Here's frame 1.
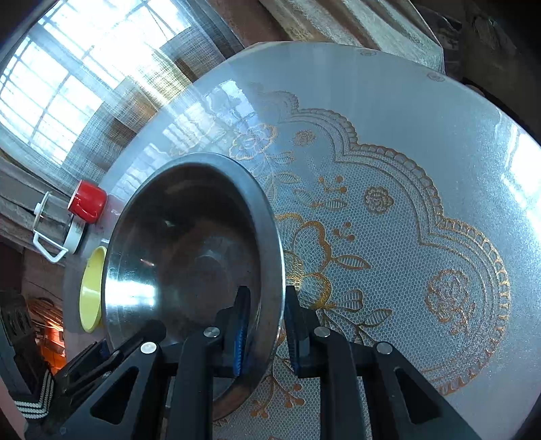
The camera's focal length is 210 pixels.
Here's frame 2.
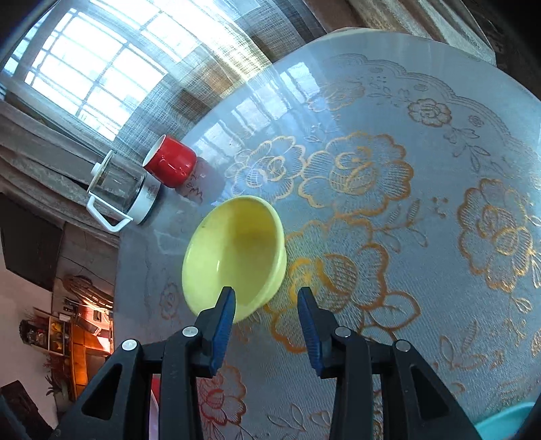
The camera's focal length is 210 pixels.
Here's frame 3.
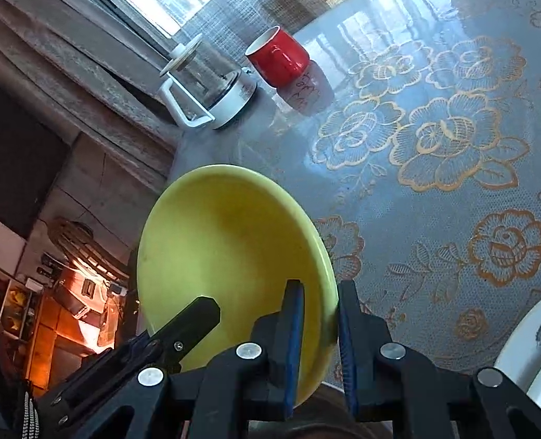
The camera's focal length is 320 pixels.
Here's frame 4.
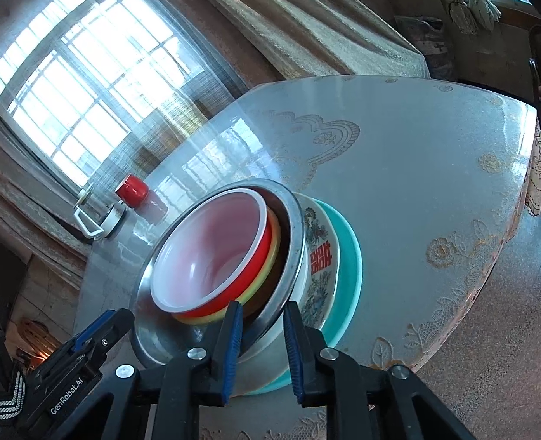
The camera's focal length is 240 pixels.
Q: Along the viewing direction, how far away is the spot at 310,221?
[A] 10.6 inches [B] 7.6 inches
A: [B] 7.6 inches
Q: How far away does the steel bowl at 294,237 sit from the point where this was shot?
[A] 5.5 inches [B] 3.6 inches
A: [A] 5.5 inches
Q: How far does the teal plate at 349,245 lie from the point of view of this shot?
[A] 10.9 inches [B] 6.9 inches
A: [B] 6.9 inches
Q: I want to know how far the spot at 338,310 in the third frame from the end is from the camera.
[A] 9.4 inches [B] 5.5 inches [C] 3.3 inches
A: [B] 5.5 inches
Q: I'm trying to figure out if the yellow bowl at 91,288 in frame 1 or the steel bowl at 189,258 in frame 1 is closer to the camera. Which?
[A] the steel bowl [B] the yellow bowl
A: [A] the steel bowl
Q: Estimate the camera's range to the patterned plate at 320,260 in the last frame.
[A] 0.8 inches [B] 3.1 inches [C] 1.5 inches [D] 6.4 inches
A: [D] 6.4 inches
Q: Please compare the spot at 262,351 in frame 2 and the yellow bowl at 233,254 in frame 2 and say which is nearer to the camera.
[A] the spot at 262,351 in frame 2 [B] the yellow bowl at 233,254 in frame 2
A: [A] the spot at 262,351 in frame 2
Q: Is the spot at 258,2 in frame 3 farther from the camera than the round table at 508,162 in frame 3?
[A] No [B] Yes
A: [B] Yes
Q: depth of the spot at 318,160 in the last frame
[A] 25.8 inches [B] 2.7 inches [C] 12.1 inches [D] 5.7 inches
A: [C] 12.1 inches
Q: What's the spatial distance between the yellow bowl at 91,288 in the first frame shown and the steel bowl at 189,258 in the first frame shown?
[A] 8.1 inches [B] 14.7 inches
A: [A] 8.1 inches
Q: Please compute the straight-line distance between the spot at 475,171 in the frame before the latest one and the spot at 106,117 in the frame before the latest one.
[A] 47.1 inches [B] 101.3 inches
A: [A] 47.1 inches
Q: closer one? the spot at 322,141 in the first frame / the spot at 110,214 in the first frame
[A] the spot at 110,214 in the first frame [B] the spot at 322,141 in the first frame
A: [B] the spot at 322,141 in the first frame
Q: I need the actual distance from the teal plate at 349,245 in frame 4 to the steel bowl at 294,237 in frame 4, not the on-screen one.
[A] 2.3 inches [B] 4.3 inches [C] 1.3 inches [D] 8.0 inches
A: [A] 2.3 inches
